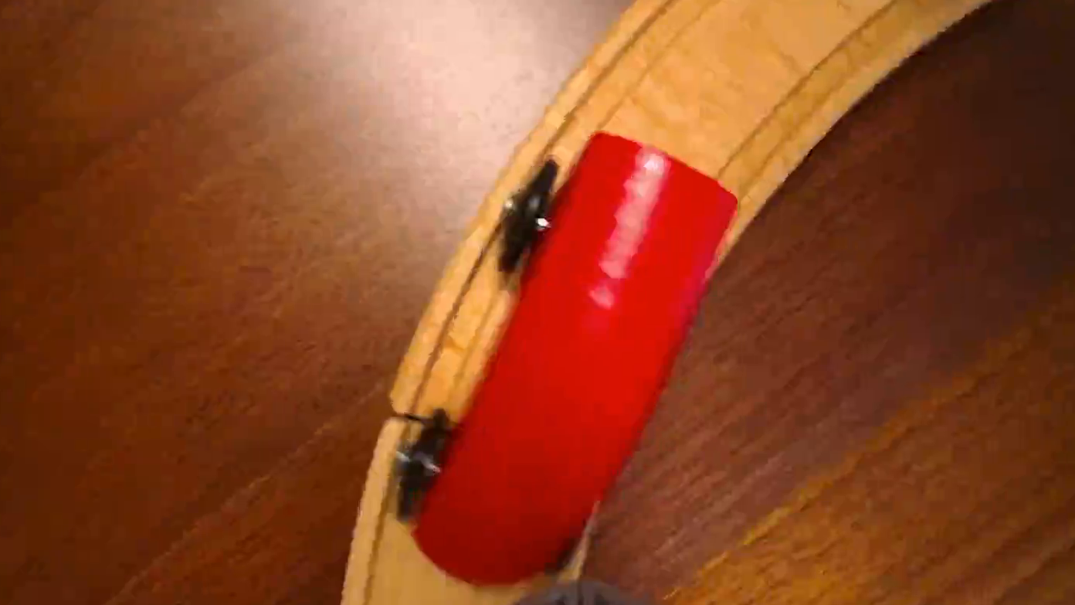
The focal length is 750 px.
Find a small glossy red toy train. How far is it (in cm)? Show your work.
Pixel: (612, 253)
Endpoints: (462, 578), (650, 148)
Span in the image = sqrt((650 - 462)**2 + (578 - 148)**2) = 469 px
Physical span ~ 7.8 cm
Distance = focal length * physical span / span in the image = 750 * 7.8 / 469 = 12.5 cm
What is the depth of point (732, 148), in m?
0.13
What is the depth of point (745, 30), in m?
0.13
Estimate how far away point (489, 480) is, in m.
0.12
